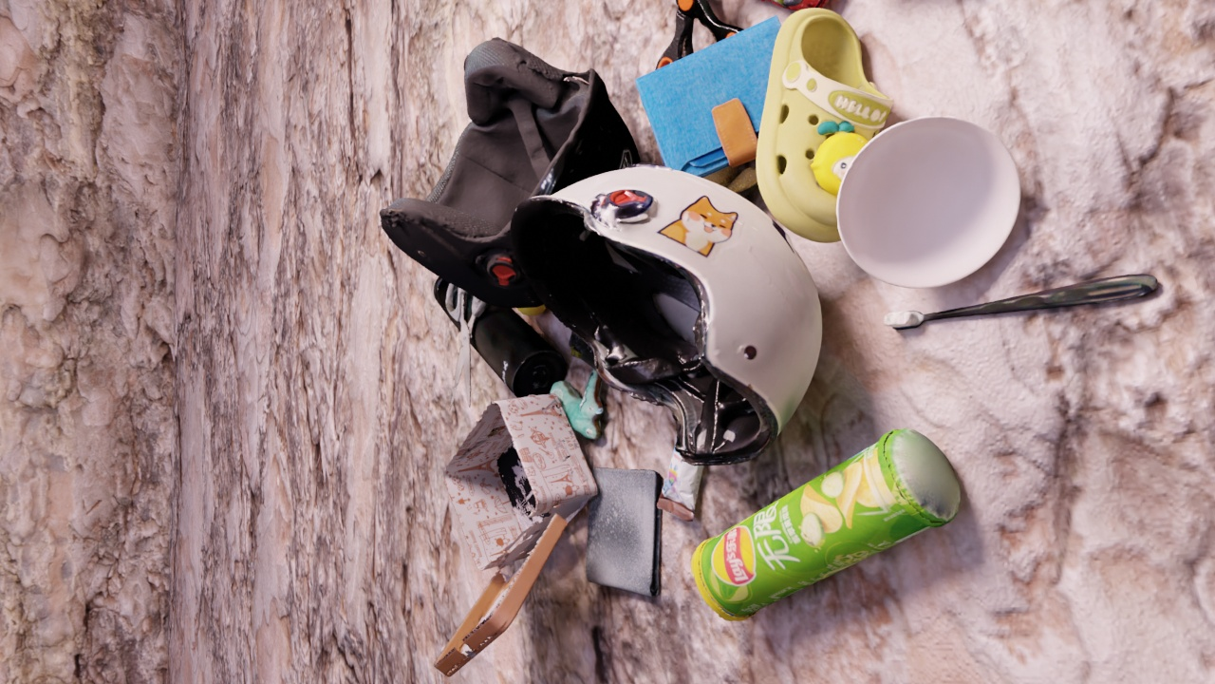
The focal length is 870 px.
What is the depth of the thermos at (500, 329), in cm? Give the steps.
Opposite edges: (438, 278), (550, 390)
Physical size parallel to the image plane ≈ 19.1 cm
Size in the image = √((550 - 438)² + (390 - 278)²) = 158 px
Depth = focal length × physical size / size in the image = 870 × 19.1 / 158 = 105.2 cm
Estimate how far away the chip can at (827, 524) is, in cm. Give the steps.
Opposite edges: (698, 590), (950, 463)
Physical size parallel to the image plane ≈ 21.3 cm
Size in the image = √((950 - 698)² + (590 - 463)²) = 282 px
Depth = focal length × physical size / size in the image = 870 × 21.3 / 282 = 65.7 cm
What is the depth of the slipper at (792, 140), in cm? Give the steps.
Opposite edges: (837, 13), (800, 237)
Physical size parallel to the image plane ≈ 17.2 cm
Size in the image = √((837 - 800)² + (237 - 13)²) = 227 px
Depth = focal length × physical size / size in the image = 870 × 17.2 / 227 = 65.9 cm
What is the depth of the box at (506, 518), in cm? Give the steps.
Opposite edges: (579, 443), (434, 665)
Physical size parallel to the image plane ≈ 27.6 cm
Size in the image = √((579 - 434)² + (665 - 443)²) = 265 px
Depth = focal length × physical size / size in the image = 870 × 27.6 / 265 = 90.6 cm
